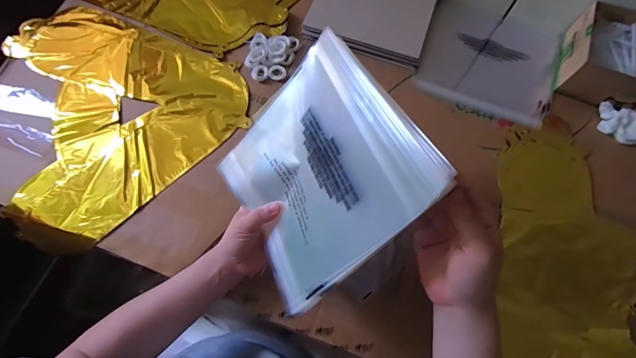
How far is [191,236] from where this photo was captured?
18.15 inches

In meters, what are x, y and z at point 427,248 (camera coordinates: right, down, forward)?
(0.101, 0.064, 0.309)

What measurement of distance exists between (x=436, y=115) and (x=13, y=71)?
68.3 cm

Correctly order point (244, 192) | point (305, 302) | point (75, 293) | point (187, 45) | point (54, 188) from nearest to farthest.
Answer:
point (305, 302), point (244, 192), point (54, 188), point (187, 45), point (75, 293)

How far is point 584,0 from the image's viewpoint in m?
0.549

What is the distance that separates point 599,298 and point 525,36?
45.4 centimetres

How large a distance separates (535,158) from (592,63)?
0.159 metres

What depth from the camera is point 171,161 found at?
1.603 feet

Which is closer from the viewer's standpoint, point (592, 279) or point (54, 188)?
point (592, 279)

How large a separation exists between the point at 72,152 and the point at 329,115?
41.5 cm

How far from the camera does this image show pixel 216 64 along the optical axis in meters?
0.546

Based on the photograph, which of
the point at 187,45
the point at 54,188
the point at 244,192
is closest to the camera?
the point at 244,192

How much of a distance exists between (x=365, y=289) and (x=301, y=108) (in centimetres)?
24.0

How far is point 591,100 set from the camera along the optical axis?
0.507m

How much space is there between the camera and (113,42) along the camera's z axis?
0.556m

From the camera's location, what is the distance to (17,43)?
56.1 centimetres

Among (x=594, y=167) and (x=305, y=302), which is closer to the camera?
(x=305, y=302)

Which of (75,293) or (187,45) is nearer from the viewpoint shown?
(187,45)

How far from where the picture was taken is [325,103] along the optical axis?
0.328m

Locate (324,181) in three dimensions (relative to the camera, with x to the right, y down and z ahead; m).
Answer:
(0.006, 0.003, 0.325)

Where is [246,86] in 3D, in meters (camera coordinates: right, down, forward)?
(-0.113, -0.147, 0.529)

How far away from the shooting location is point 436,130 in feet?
1.666

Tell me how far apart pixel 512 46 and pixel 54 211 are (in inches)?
32.03
